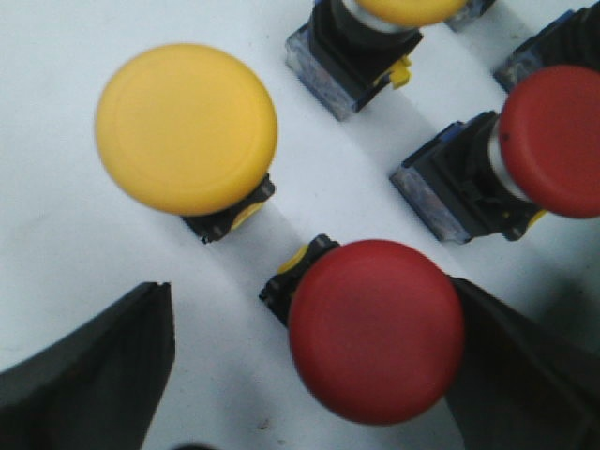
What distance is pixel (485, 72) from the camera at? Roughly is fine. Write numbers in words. twenty centimetres
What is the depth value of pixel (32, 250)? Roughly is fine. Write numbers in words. sixteen centimetres
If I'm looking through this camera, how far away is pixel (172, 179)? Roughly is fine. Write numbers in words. nine centimetres
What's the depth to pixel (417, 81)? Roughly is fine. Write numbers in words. nineteen centimetres
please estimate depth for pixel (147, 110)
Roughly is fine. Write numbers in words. ten centimetres
